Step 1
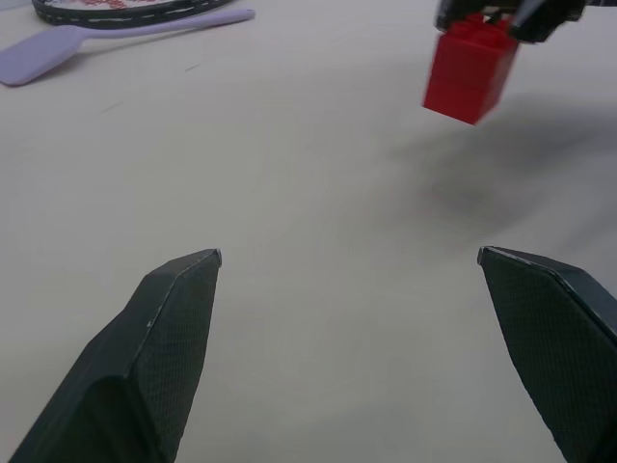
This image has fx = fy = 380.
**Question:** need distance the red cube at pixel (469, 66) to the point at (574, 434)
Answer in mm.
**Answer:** 184 mm

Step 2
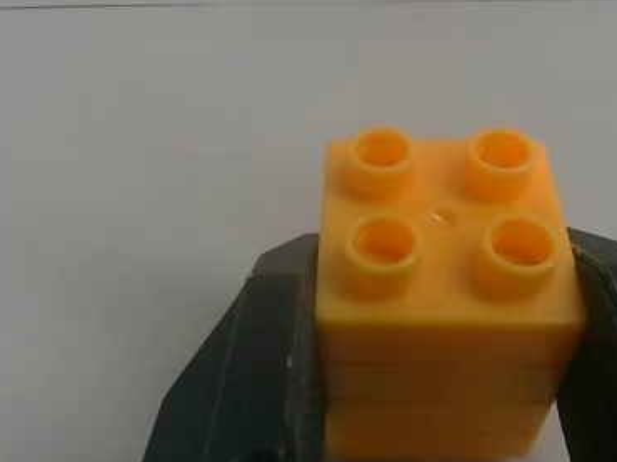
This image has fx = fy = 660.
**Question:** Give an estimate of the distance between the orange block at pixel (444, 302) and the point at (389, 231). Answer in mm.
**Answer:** 11 mm

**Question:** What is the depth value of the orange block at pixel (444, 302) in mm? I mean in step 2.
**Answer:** 74 mm

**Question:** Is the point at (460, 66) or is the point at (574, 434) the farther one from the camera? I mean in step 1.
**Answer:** the point at (460, 66)

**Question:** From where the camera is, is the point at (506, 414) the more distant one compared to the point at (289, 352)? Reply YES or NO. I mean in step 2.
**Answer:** YES

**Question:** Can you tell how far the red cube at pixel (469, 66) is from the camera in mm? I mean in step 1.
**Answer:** 198 mm

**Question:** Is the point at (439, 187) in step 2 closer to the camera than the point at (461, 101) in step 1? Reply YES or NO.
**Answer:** YES

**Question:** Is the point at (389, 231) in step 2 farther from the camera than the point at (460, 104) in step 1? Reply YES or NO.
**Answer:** NO

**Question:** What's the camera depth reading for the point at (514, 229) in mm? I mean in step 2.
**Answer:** 77 mm

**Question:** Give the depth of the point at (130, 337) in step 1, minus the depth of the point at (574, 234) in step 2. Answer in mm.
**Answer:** -23 mm

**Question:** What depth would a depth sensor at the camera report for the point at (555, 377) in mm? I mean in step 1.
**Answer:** 71 mm

